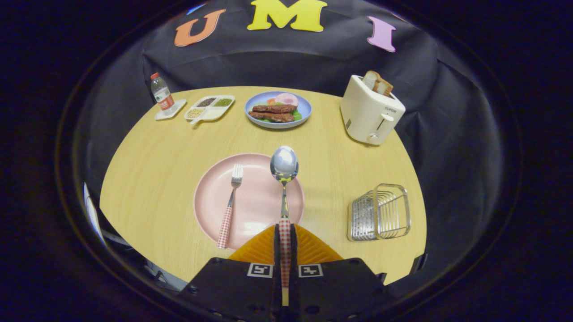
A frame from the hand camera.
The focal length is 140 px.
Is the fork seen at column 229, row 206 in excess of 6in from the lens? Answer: Yes
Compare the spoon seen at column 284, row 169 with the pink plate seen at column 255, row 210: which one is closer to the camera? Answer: Should be the spoon.
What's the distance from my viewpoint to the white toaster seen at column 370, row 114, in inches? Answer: 11.6in, roughly.
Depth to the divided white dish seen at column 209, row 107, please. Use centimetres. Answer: 39.5cm.
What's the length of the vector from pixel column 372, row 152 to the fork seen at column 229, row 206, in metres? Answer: It's about 0.397m.
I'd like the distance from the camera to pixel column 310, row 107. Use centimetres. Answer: That's 42.1cm.
